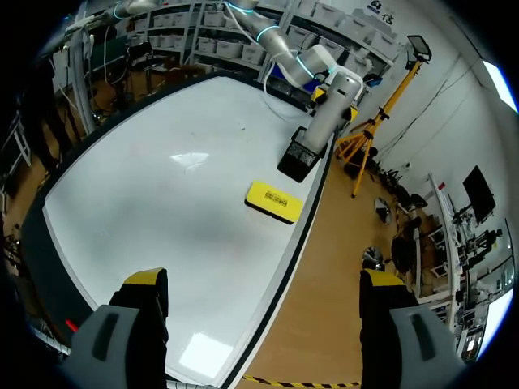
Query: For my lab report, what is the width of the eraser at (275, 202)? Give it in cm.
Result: 5.5 centimeters.
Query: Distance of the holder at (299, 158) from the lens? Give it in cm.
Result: 36.9 centimeters.
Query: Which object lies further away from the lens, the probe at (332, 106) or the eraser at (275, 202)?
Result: The eraser.
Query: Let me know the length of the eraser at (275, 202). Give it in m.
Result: 0.111 meters.
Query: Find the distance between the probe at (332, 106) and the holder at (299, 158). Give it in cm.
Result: 14.2 centimeters.
